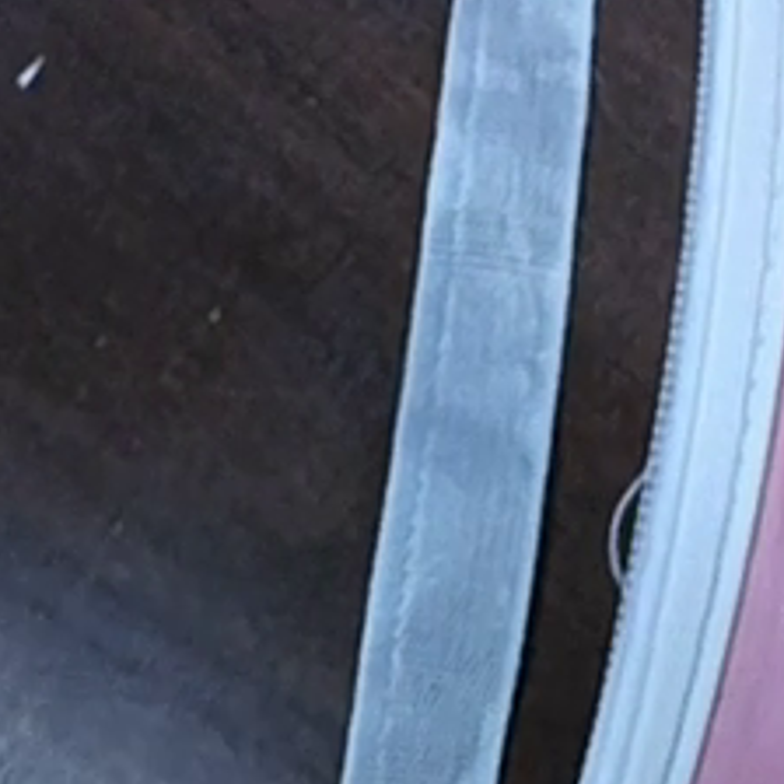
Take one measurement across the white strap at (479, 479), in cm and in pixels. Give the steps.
Physical size ≈ 1.8 cm
Edge pixels: (393, 467), (542, 489)
Size in the image = sqrt((542 - 393)^2 + (489 - 467)^2) = 151 px
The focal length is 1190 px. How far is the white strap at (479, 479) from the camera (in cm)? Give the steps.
Distance from the camera = focal length * physical size / size in the image = 1190 * 1.8 / 151 = 14.2 cm
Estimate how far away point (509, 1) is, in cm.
15.0
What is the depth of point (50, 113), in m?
0.154
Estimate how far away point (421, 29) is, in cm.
15.1
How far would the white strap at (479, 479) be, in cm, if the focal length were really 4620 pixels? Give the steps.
Distance from the camera = focal length * physical size / size in the image = 4620 * 1.8 / 151 = 55.1 cm
